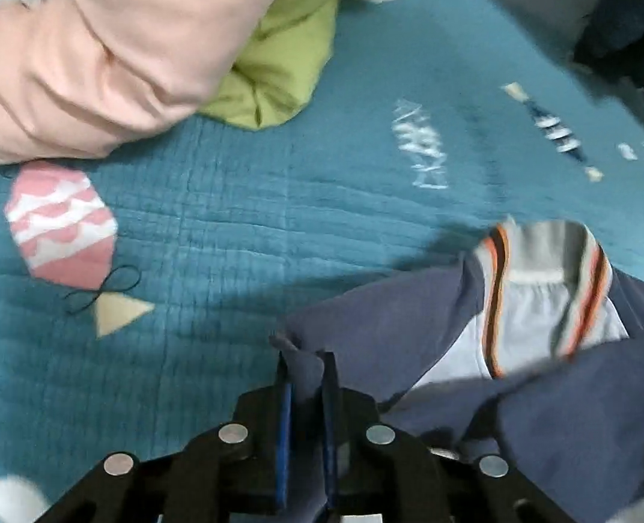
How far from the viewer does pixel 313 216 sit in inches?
8.84

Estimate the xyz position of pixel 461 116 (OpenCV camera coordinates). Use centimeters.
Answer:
(13.3, -13.8, 31.5)

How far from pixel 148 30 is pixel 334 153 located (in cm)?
15.3

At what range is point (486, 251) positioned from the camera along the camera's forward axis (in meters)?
0.19

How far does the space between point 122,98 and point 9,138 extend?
7.6cm

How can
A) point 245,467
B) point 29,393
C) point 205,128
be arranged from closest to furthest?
point 245,467
point 29,393
point 205,128

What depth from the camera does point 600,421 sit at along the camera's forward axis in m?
0.19

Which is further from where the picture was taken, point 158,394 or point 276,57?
point 276,57

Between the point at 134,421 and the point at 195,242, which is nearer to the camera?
the point at 134,421

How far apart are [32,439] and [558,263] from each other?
1.103 feet

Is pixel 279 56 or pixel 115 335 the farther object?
pixel 279 56

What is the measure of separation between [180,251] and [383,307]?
4.52 inches

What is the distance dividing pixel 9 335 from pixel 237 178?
6.54 inches

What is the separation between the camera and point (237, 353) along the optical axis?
0.592ft

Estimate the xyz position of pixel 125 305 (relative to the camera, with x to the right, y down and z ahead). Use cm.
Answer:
(-10.1, 2.3, 17.2)

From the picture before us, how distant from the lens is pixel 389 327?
143 millimetres

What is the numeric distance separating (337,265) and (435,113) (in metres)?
0.19

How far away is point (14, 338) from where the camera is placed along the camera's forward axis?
5.65 inches

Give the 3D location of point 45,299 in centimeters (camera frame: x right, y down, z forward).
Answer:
(-14.9, 1.9, 15.8)

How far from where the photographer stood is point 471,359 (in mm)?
176

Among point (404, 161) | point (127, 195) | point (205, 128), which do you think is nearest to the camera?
point (127, 195)

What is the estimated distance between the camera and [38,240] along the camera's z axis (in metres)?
0.17

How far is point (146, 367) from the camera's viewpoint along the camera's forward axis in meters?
0.16
